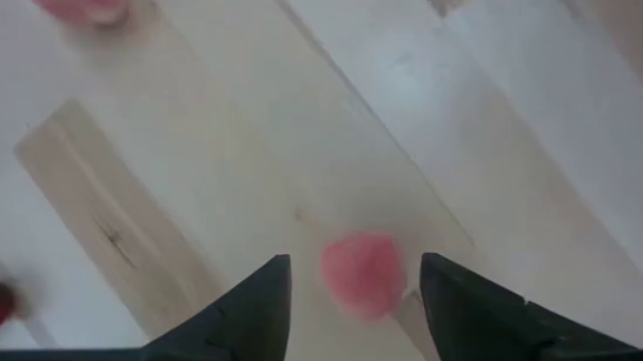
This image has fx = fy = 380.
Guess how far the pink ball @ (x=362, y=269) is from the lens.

I'd say 13.8 cm.

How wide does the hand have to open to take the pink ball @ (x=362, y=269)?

That'd be about 2.9 cm.

